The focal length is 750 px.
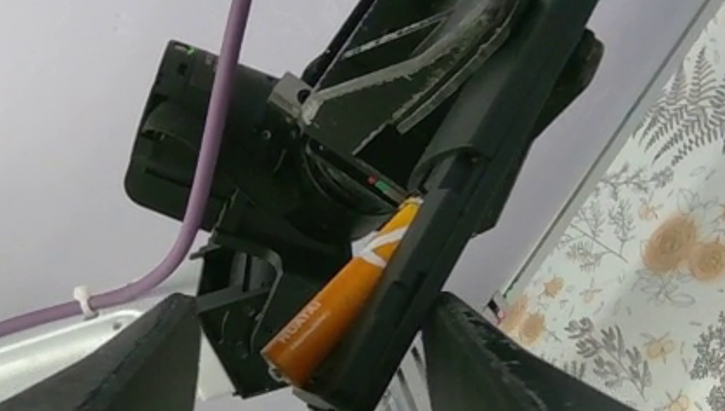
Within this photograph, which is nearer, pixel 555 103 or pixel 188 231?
pixel 555 103

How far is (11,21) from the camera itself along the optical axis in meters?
0.61

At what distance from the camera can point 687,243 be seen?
0.52 m

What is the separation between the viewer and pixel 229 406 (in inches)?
30.82

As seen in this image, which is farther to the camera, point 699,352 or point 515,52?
point 699,352

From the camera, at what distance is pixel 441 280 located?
13.6cm

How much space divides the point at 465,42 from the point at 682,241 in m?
0.41

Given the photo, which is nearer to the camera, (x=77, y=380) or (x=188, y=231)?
(x=77, y=380)

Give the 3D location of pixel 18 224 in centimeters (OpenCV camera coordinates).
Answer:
(-31.9, 1.8, 67.3)

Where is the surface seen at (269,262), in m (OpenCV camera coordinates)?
(-0.042, 0.026, 0.335)

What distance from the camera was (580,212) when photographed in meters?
0.65

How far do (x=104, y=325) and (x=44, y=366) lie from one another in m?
0.04

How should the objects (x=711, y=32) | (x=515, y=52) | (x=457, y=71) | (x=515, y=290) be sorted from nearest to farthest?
1. (x=515, y=52)
2. (x=457, y=71)
3. (x=711, y=32)
4. (x=515, y=290)

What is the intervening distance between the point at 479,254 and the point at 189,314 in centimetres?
62.5

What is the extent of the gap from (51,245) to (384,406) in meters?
0.37

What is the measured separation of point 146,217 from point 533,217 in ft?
1.20

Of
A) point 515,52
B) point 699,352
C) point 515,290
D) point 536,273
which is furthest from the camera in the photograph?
point 515,290

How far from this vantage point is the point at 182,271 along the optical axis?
36.5 centimetres

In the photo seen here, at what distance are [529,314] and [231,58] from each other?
0.42 m

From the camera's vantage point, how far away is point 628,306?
0.54m

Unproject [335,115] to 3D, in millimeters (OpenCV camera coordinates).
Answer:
(-8, -26, 214)

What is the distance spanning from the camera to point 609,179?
63.0 cm

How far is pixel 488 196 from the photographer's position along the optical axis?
0.467ft
